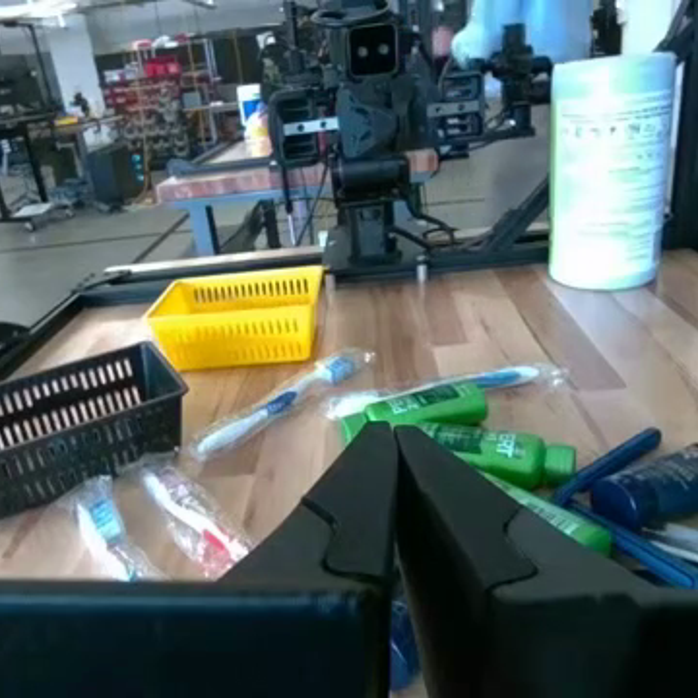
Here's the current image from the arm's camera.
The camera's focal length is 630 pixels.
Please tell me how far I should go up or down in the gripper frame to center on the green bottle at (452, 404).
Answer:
The gripper should go 11.7cm down.
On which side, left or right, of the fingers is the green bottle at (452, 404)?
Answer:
Right, no doubt.
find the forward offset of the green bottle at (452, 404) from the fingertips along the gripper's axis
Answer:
That'd be 28.4cm.
